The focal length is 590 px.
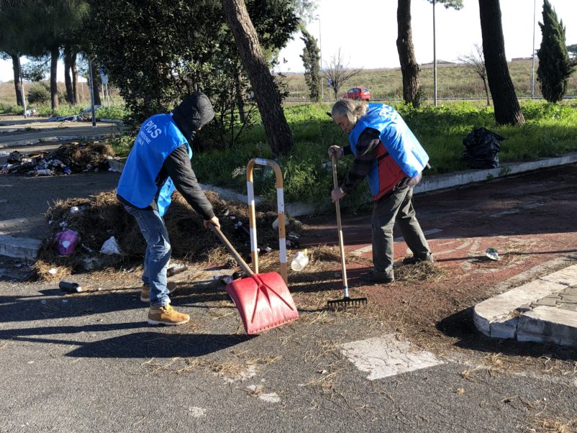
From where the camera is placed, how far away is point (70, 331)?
15.0 ft

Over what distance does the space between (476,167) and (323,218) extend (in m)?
3.65

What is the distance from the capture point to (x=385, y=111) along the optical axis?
16.2 ft

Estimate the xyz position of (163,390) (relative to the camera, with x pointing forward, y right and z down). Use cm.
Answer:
(353, -73, 102)

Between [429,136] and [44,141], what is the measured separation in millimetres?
13399

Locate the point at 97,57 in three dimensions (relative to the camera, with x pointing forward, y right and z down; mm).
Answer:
(11421, -3693, -3073)

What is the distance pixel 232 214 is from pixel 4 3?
236 inches

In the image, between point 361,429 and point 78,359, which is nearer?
point 361,429

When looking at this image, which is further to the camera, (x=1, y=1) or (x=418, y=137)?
(x=418, y=137)

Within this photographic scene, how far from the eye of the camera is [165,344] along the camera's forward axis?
166 inches

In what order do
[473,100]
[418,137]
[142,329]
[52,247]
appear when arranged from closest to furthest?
1. [142,329]
2. [52,247]
3. [418,137]
4. [473,100]

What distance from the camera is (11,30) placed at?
11.4 m

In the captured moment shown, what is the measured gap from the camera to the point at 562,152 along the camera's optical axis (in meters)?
11.8

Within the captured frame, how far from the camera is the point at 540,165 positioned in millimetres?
10985

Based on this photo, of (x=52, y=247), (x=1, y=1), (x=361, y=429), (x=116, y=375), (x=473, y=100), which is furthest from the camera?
(x=473, y=100)

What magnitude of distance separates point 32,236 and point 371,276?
14.3ft

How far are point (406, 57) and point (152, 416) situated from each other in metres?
17.8

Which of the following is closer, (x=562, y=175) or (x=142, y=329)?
(x=142, y=329)

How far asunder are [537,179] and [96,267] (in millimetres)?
7428

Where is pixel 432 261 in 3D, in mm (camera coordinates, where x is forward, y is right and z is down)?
(5504, 1346, 420)

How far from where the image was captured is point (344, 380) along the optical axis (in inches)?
139

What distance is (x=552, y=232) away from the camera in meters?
6.49

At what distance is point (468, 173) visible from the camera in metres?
9.83
